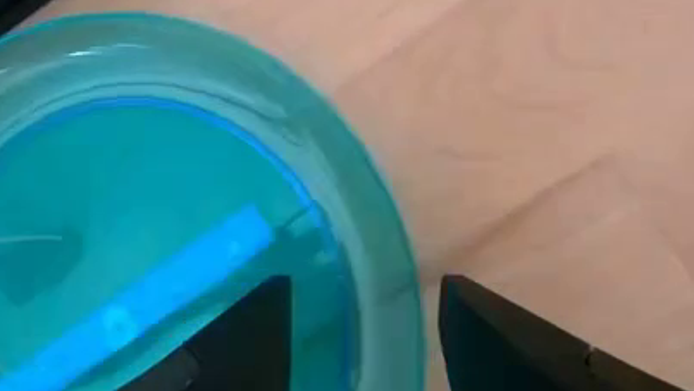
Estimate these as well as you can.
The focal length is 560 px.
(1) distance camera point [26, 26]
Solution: Approximately 6.3in.
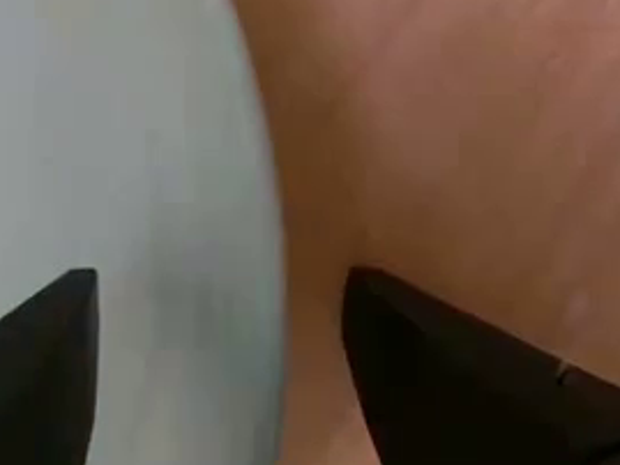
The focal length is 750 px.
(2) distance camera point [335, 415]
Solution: Approximately 4.9in.
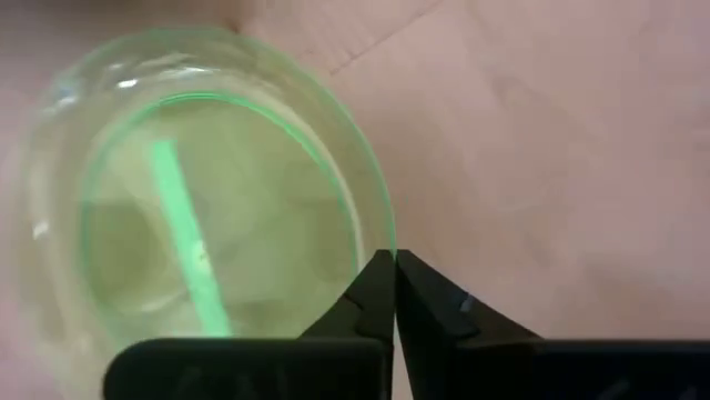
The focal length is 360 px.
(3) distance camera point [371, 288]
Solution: Approximately 3.1in.
